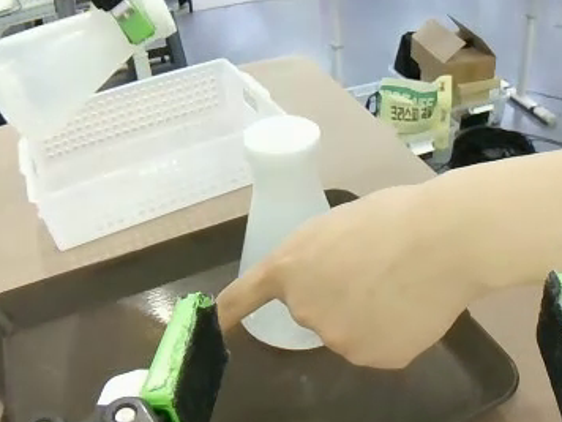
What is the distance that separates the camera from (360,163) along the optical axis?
648 mm

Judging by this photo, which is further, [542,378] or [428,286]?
[542,378]

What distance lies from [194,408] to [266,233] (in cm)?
27.4

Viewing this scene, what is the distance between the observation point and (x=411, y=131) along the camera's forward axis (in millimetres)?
2018

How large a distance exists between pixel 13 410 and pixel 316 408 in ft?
0.809

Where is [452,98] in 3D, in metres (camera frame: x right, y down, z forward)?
(0.633, -0.416, 2.035)

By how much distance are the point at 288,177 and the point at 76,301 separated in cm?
26.7

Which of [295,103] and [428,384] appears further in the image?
[295,103]

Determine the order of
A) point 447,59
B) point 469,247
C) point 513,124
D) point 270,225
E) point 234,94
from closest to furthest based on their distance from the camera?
point 469,247 → point 270,225 → point 234,94 → point 447,59 → point 513,124

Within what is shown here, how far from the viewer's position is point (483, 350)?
1.325 feet

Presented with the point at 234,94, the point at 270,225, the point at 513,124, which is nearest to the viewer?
the point at 270,225

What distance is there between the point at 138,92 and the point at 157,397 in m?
0.665

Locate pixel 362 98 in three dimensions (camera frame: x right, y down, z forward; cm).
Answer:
(33.1, -46.2, 231.3)

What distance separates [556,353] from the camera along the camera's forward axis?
0.112 meters

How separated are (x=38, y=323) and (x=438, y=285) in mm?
391

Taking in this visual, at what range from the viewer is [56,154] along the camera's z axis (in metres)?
0.704

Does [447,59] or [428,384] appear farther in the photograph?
[447,59]

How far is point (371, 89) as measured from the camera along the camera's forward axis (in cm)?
235.5

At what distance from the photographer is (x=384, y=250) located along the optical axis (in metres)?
0.248

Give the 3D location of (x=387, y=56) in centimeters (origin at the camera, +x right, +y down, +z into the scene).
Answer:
(59.0, -87.1, 310.3)

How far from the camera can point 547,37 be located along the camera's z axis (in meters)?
3.032

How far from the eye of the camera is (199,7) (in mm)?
4221

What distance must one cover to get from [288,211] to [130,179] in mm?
272
